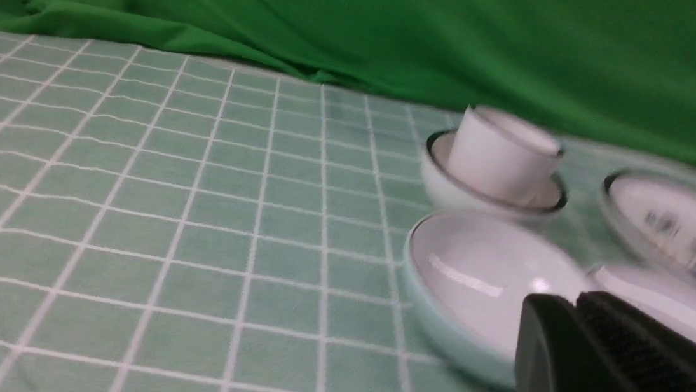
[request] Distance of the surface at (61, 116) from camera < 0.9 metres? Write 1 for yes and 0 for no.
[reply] 1
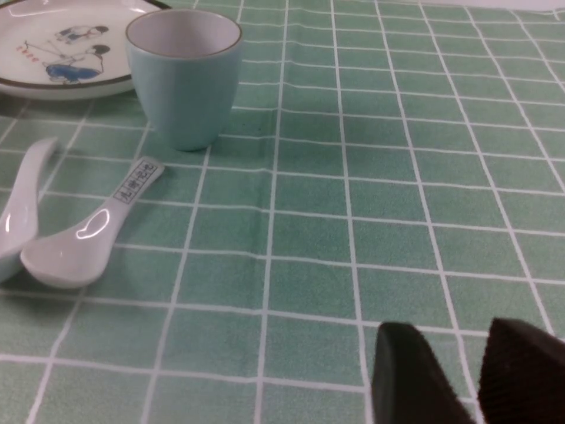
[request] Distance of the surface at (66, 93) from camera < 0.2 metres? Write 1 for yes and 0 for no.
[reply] 0
